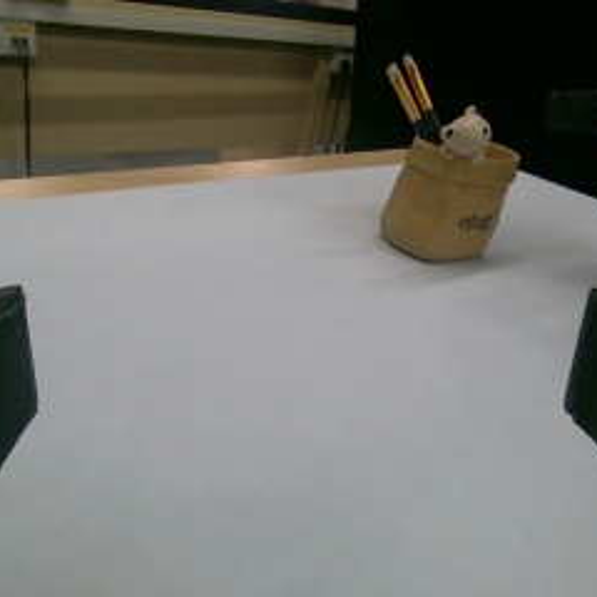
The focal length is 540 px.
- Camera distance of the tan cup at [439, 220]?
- Around 37.4 centimetres.
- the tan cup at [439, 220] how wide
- Roughly 7.5 centimetres.
